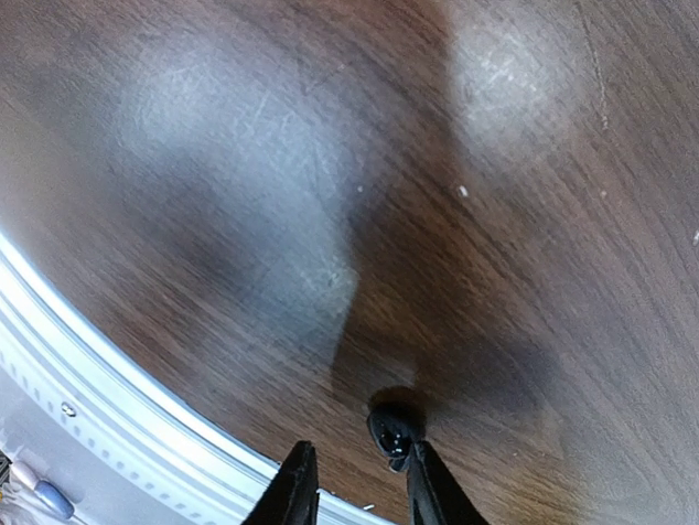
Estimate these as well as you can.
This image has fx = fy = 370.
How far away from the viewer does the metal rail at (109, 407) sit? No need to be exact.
14 centimeters.
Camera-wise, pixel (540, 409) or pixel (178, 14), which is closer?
Pixel (178, 14).
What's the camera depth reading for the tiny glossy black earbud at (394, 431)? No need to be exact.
10 centimeters.
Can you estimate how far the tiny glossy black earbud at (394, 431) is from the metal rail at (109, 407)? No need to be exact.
14 centimeters.
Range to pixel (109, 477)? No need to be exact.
19 centimeters.
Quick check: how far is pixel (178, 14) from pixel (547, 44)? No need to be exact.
8 centimeters.
